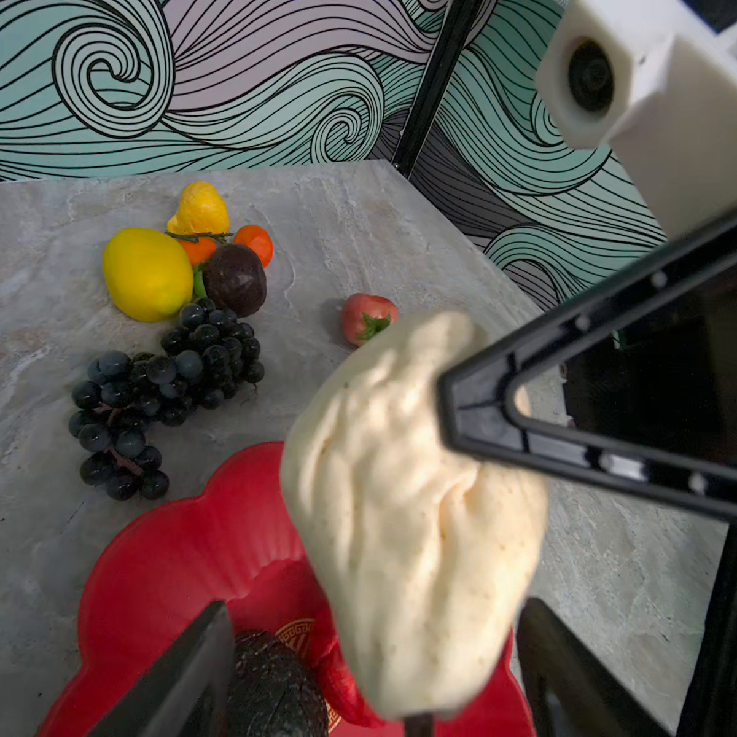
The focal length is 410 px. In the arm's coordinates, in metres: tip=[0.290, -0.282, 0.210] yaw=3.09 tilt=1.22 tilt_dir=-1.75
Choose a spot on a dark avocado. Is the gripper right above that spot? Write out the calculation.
Dark avocado: pixel (274, 694)
Where the gripper would land: (376, 609)
Offset right in the image ≈ 0.002 m
Offset up in the image ≈ -0.001 m
Image right, in the arm's axes = (cos(yaw), sin(yaw)) = (cos(3.09), sin(3.09)) = (-0.999, 0.052)
Image up, in the arm's axes = (-sin(yaw), cos(yaw)) = (-0.052, -0.999)
Move = offset right × image right + offset up × image up = 0.002 × (-0.999, 0.052) + (-0.001) × (-0.052, -0.999) = (-0.002, 0.001) m
Target = tip + move = (0.290, -0.282) + (-0.002, 0.001) = (0.288, -0.281) m
Distance to move = √((-0.002)² + 0.001²) = 0.002 m
Lined up (within 0.02 m)? 0.002 < 0.02, so yes
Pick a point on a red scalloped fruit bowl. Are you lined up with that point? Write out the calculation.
Red scalloped fruit bowl: pixel (217, 546)
Where the gripper would land: (376, 609)
Offset right in the image ≈ -0.041 m
Offset up in the image ≈ 0.071 m
Image right, in the arm's axes = (cos(yaw), sin(yaw)) = (cos(3.09), sin(3.09)) = (-0.999, 0.052)
Image up, in the arm's axes = (-sin(yaw), cos(yaw)) = (-0.052, -0.999)
Move = offset right × image right + offset up × image up = -0.041 × (-0.999, 0.052) + 0.071 × (-0.052, -0.999) = (0.037, -0.073) m
Target = tip + move = (0.290, -0.282) + (0.037, -0.073) = (0.327, -0.355) m
Distance to move = √(0.037² + (-0.073)²) = 0.082 m
Lined up (within 0.02 m)? 0.082 ≥ 0.02, so no
